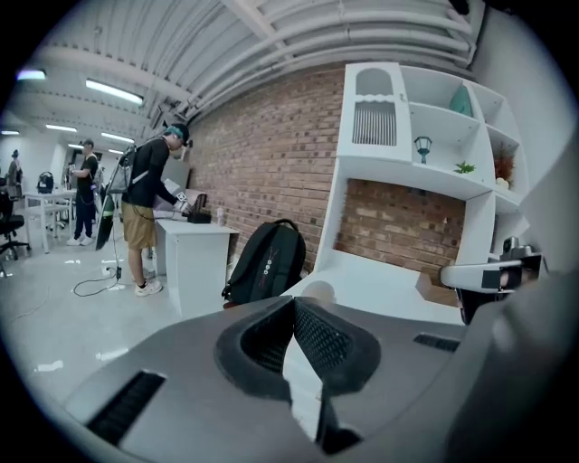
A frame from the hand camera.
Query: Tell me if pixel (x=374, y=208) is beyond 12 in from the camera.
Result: yep
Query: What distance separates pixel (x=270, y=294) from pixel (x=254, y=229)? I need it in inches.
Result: Close to 24.9 in.
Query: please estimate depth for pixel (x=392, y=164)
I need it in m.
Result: The camera is 0.439 m from pixel (x=392, y=164).
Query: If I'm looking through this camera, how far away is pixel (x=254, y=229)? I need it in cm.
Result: 114.0 cm, roughly.
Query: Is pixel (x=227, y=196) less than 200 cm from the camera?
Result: yep
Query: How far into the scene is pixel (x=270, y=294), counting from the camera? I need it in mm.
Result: 643 mm or so.
